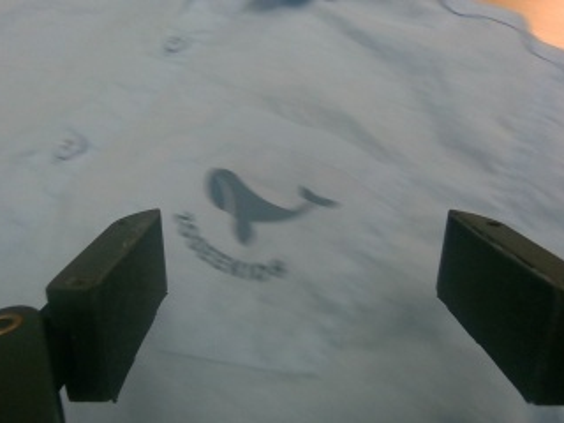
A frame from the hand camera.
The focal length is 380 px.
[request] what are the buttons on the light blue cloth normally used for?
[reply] fastening it closed
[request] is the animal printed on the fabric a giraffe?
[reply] no, the animal printed on it is a whale.
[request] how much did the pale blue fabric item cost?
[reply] can't tell from the photo
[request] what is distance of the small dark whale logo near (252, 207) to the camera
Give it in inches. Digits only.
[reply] 5.8
